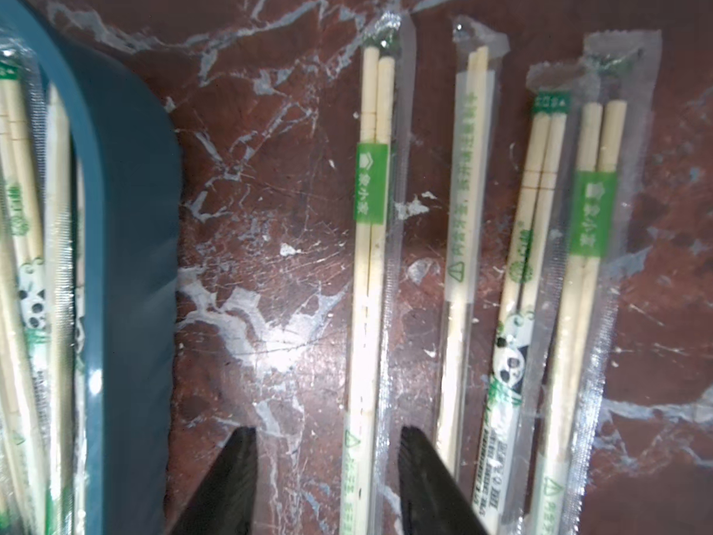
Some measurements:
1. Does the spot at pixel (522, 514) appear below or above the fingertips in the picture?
below
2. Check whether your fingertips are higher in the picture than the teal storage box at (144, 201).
no
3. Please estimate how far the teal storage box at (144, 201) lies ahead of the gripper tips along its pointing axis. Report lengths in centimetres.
approximately 4.3 cm
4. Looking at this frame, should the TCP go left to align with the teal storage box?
yes
